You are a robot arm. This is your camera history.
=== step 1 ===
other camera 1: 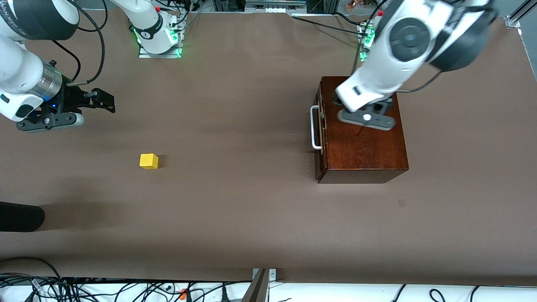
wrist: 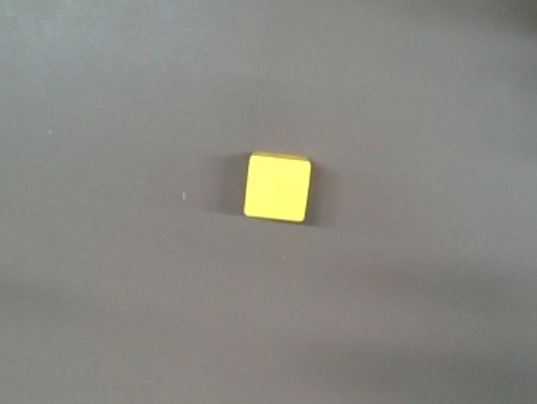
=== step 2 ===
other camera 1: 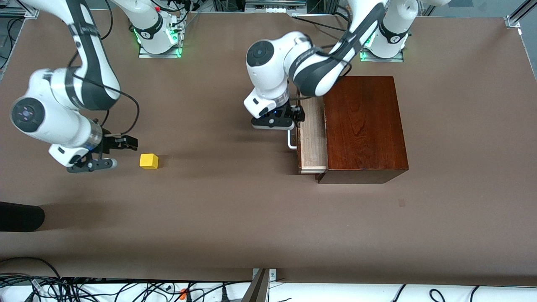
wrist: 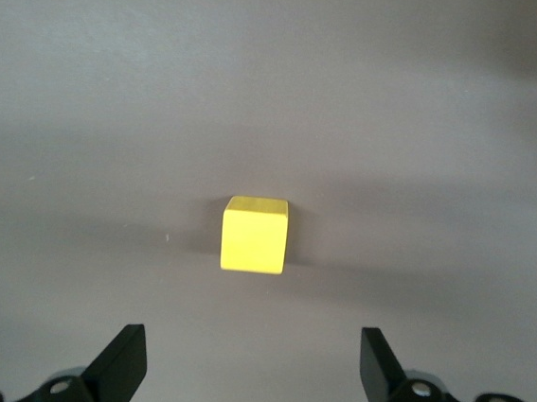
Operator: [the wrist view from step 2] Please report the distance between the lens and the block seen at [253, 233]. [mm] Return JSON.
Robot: {"value_mm": 285}
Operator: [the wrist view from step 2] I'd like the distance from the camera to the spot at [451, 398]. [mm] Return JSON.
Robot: {"value_mm": 106}
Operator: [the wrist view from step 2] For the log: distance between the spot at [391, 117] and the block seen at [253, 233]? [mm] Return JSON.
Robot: {"value_mm": 151}
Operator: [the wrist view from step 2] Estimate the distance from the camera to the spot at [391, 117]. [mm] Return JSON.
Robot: {"value_mm": 304}
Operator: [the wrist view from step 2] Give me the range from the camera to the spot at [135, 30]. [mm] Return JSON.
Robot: {"value_mm": 299}
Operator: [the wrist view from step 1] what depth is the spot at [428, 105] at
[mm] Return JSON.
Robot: {"value_mm": 496}
